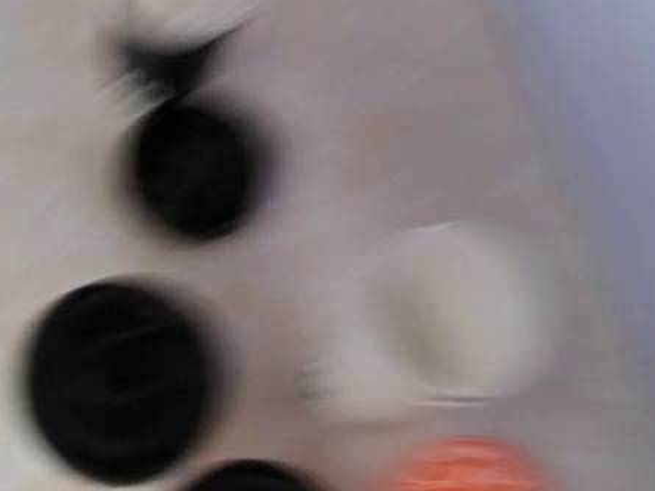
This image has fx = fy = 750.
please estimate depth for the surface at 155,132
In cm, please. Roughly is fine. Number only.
46
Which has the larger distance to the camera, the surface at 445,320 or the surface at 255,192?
surface at 255,192
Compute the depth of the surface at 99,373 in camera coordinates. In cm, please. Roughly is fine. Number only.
30
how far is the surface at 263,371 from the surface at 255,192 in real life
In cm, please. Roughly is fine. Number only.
11
